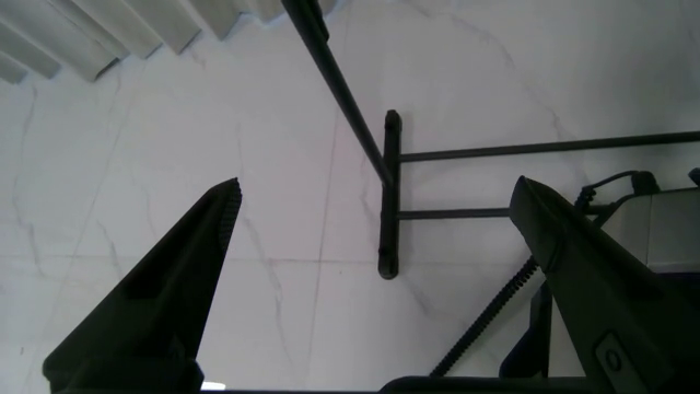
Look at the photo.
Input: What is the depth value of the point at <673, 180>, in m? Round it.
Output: ~0.66 metres
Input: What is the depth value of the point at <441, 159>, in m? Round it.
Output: ~0.81 metres
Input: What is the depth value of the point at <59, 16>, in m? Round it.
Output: ~1.17 metres
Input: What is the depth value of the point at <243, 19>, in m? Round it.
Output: ~1.20 metres
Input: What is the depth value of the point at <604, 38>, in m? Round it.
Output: ~0.81 metres
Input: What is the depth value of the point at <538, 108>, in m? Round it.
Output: ~0.79 metres
